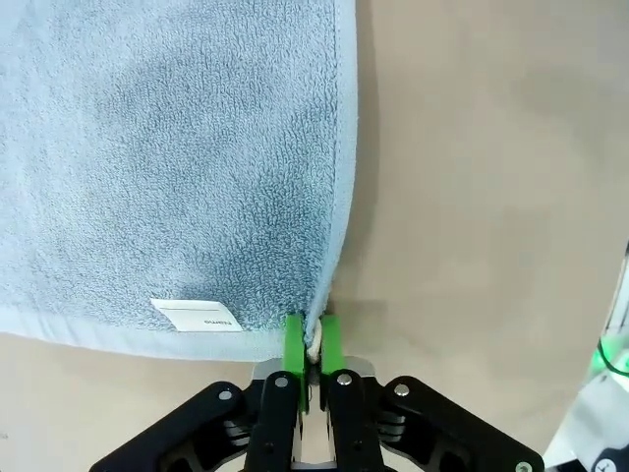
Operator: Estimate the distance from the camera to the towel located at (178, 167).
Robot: 0.137 metres
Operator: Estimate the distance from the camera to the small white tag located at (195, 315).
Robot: 0.158 metres
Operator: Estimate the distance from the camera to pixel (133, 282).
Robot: 0.154 metres
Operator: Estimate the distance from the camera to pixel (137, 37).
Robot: 0.119 metres
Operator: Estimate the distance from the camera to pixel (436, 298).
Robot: 0.151 metres
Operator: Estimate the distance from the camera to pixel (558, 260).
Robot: 0.143 metres
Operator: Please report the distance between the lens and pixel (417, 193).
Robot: 0.137 metres
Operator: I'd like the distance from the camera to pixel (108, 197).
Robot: 0.141 metres
